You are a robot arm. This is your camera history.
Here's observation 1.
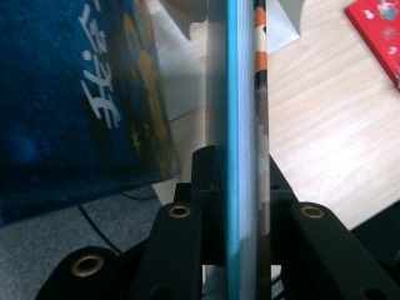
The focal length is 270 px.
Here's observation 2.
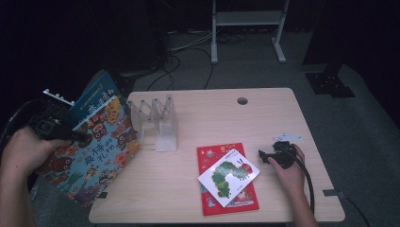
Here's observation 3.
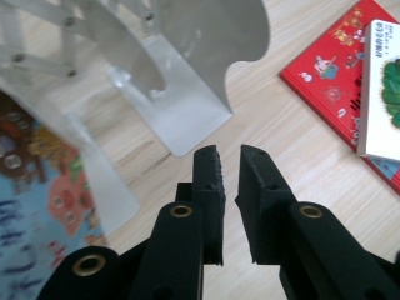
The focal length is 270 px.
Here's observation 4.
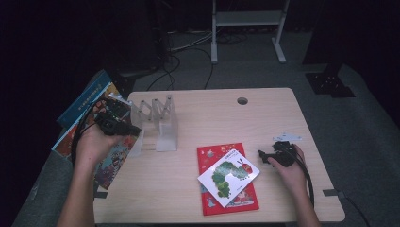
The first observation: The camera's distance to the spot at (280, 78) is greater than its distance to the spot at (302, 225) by 29.2 cm.
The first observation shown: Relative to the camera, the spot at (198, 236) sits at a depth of 6.4 cm.
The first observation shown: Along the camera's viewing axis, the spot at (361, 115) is 36.3 cm out.
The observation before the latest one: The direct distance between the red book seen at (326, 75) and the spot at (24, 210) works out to 33.4 cm.
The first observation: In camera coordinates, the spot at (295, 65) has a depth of 36.3 cm.
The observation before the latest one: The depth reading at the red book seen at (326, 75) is 32.6 cm.
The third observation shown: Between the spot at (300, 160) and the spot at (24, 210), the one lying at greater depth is the spot at (300, 160).
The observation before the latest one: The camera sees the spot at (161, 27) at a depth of 31.9 cm.
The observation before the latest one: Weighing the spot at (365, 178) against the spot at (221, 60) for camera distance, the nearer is the spot at (221, 60).
